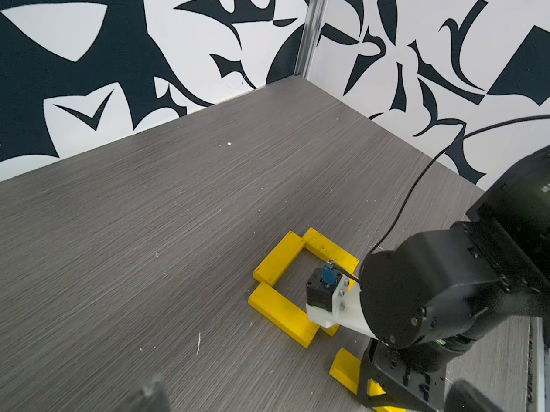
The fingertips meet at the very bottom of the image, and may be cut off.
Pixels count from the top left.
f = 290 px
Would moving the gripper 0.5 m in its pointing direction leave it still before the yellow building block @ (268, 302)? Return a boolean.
False
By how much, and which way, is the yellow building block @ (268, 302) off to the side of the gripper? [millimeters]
From here, 38 mm left.
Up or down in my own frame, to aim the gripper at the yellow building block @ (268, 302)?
Go down.
